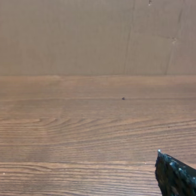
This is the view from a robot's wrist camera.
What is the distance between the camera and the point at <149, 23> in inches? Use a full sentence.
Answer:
The point at <149, 23> lies at roughly 22.5in from the camera.
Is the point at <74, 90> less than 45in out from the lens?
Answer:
yes
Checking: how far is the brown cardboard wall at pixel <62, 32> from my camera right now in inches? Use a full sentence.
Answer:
Along the camera's viewing axis, the brown cardboard wall at pixel <62, 32> is 21.7in out.
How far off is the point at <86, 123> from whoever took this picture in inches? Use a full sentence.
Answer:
The point at <86, 123> lies at roughly 15.3in from the camera.
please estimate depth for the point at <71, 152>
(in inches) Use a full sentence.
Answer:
The point at <71, 152> sits 12.4in from the camera.
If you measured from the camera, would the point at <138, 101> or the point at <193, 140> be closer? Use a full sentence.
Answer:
Checking the point at <138, 101> against the point at <193, 140>, the one with less depth is the point at <193, 140>.
